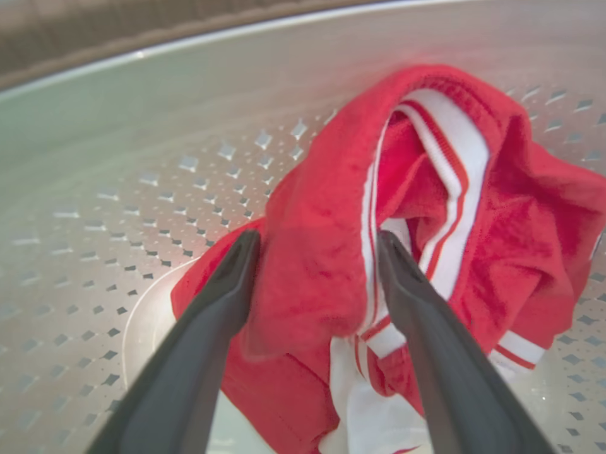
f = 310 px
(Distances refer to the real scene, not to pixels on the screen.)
Query: Tell me the distance between pixel (108, 207) and pixel (271, 277).
Result: About 2.2 inches
Query: How far into the scene is pixel (353, 226), counting from the camera?
Result: About 3.5 inches
Query: Pixel (565, 341): how much farther than pixel (383, 118)?
Result: About 3.4 inches
